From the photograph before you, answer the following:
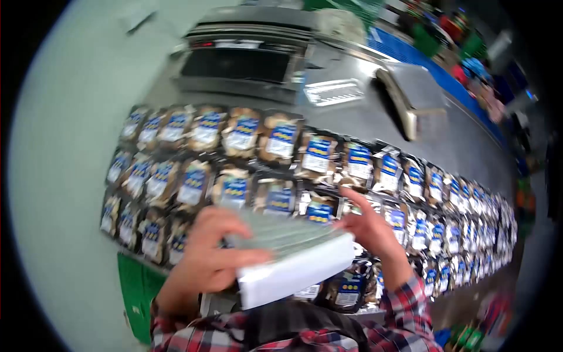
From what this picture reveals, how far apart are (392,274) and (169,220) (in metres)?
0.555

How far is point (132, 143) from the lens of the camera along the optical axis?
465 mm

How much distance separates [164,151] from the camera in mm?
468

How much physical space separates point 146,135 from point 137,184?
17.0cm

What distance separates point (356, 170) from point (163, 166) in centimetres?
57.8

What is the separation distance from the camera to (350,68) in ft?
2.226

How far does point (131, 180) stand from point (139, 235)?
185 mm

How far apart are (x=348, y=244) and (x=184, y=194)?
42.3 centimetres

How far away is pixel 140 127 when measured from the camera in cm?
47.7

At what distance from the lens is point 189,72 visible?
21.88 inches

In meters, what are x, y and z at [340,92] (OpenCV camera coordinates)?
(0.203, -0.308, 0.593)

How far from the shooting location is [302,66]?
535 millimetres

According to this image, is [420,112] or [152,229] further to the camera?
[420,112]

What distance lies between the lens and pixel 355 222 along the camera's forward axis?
287mm

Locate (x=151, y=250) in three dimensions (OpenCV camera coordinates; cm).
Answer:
(-39.3, 21.7, 39.1)

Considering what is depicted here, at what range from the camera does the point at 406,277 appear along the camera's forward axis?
0.792 ft

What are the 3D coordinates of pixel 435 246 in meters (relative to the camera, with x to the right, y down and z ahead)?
(0.540, 0.252, 0.442)

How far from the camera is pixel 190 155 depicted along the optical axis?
0.476 m

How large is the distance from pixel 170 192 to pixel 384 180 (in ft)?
2.068
